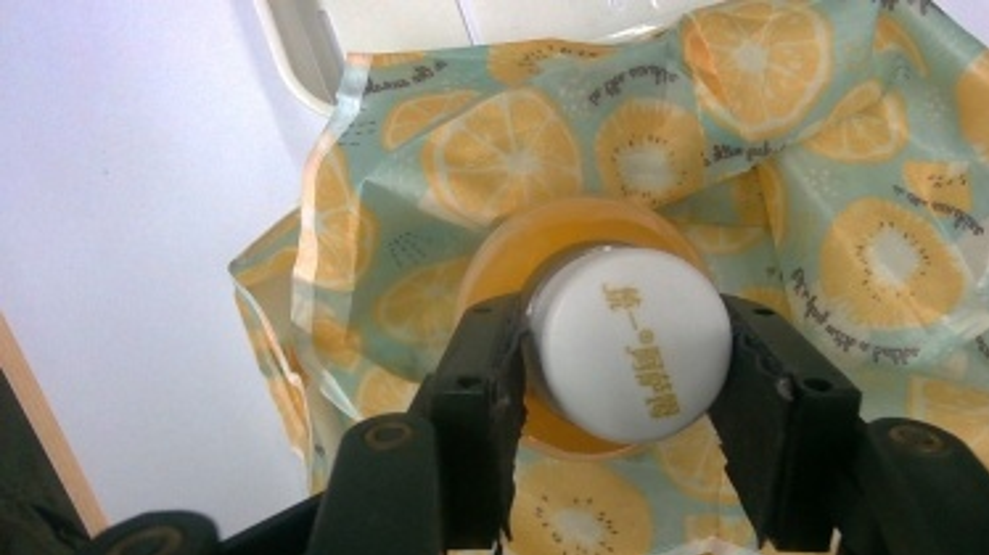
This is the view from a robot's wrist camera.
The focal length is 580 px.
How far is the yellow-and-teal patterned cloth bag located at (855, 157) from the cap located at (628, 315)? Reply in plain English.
About 6.4 inches.
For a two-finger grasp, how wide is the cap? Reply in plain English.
Approximately 1.2 inches.
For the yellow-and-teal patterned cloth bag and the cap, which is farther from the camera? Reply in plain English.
The more distant is the yellow-and-teal patterned cloth bag.
